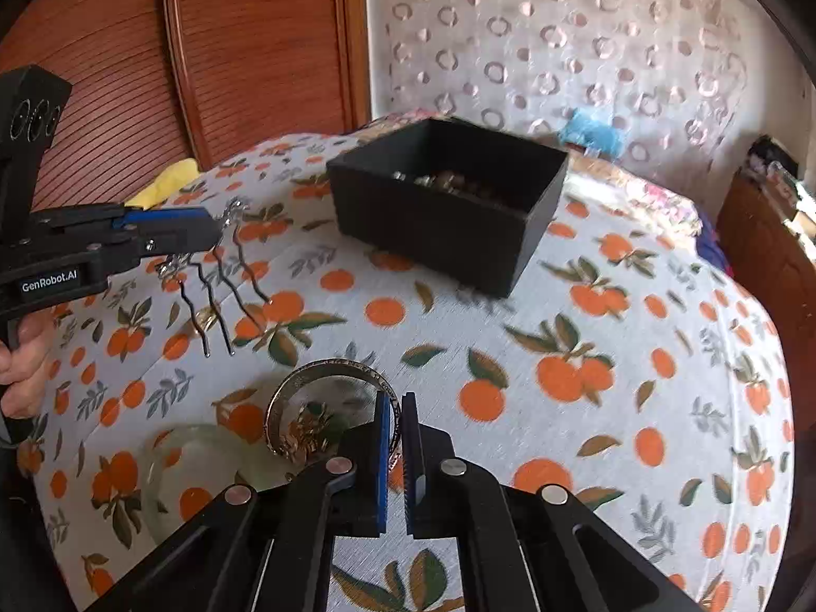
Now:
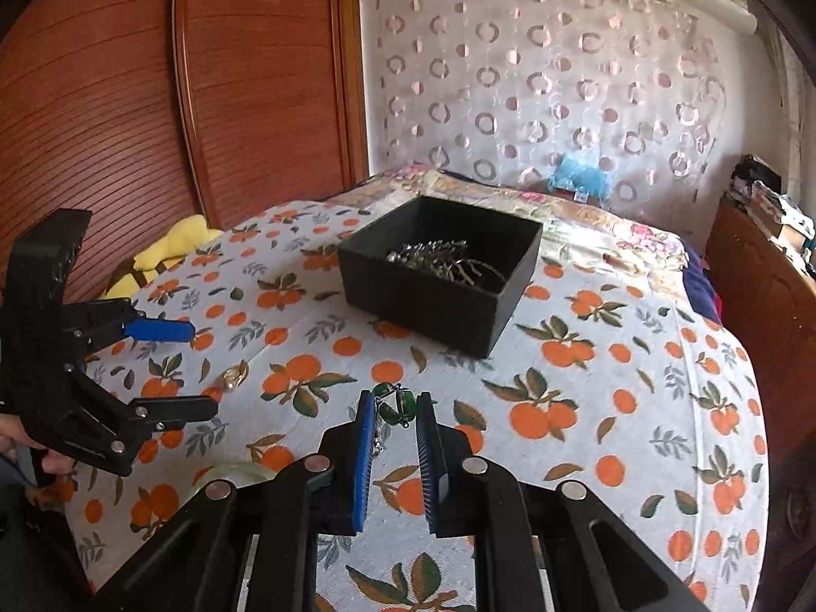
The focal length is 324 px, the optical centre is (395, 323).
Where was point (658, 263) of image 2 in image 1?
[671, 226]
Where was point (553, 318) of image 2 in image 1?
[581, 260]
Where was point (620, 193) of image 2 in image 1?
[633, 153]
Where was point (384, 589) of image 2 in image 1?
[375, 593]
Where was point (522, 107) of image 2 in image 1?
[534, 59]
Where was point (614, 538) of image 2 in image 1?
on the gripper
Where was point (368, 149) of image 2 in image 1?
[372, 95]
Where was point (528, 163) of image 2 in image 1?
[538, 114]
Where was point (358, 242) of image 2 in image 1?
[356, 159]
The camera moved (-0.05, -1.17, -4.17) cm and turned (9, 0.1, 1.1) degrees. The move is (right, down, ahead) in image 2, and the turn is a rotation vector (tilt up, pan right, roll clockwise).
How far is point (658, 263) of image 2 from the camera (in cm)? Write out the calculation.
In image 1: (671, 226)
Lens distortion: too large to triangulate
Depth: about 84.8 cm
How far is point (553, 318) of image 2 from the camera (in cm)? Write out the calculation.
In image 1: (581, 260)
Lens distortion: too large to triangulate
Depth: about 24.4 cm
